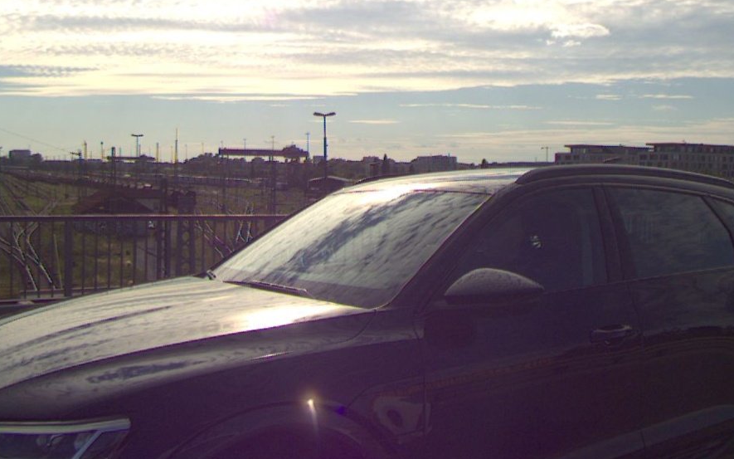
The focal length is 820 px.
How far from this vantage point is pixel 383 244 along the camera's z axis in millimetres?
4619

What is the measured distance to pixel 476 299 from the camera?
2.73 metres

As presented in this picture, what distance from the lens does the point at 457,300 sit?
2725 mm

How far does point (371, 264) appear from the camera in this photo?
4670 millimetres

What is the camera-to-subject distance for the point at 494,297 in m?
2.69

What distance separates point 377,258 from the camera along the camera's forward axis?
4615 millimetres

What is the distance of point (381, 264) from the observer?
4.56m
